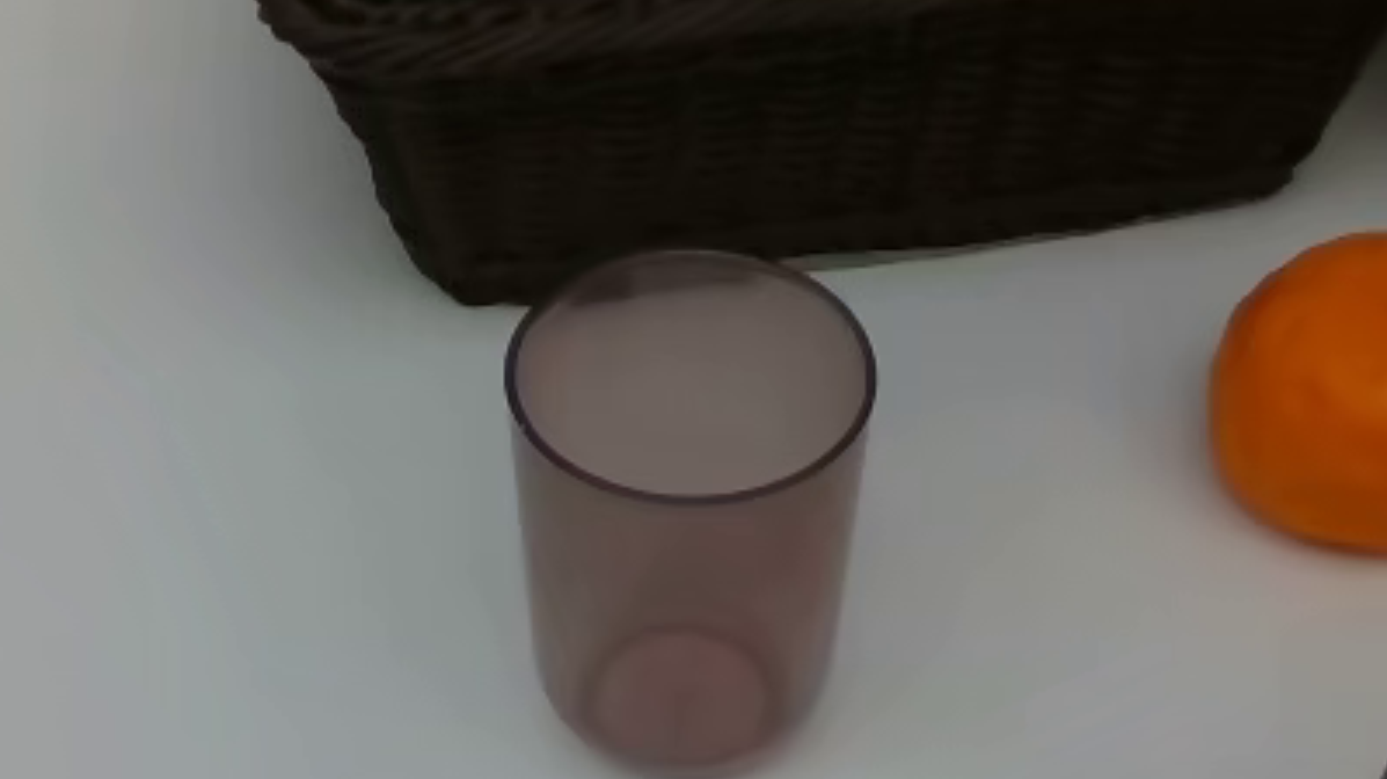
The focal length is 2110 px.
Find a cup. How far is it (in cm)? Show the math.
Position in the image: (690, 512)
Edges: (519, 516), (853, 516)
Size in pixels = 853 - 519 = 334 px
Actual size ≈ 6.4 cm
Distance = focal length * actual size / size in pixels = 2110 * 6.4 / 334 = 40.4 cm
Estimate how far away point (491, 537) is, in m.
0.504
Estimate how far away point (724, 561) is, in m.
0.389
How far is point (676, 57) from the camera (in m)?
0.480
